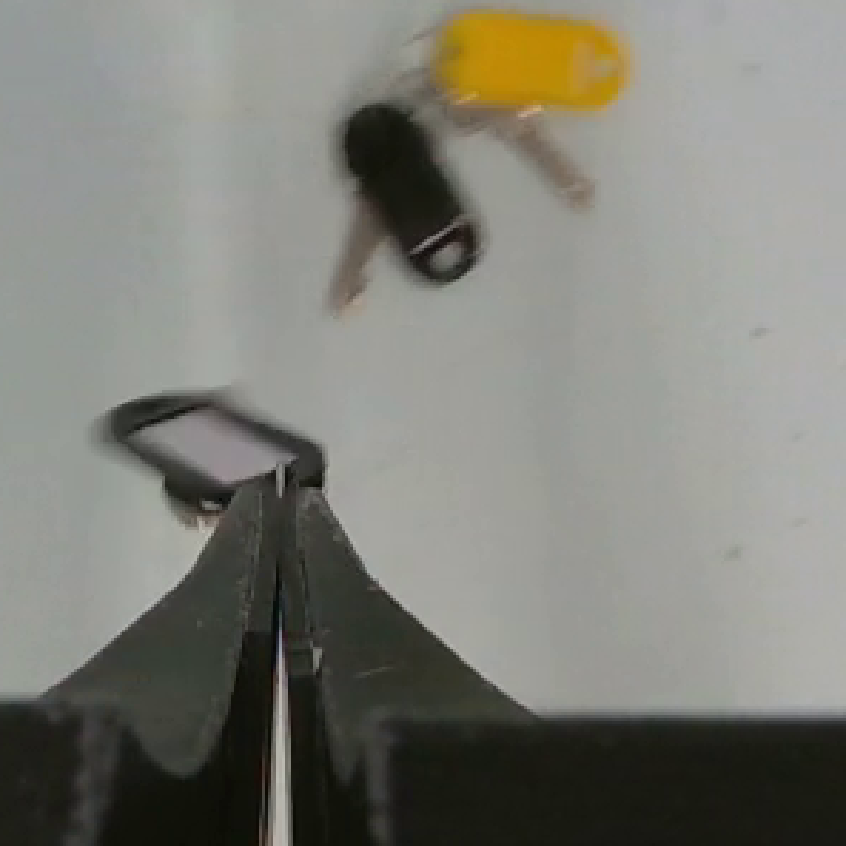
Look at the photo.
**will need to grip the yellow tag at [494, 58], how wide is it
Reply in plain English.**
Probably around 2.4 centimetres.

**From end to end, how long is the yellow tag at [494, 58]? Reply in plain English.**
It's 5.1 centimetres long.

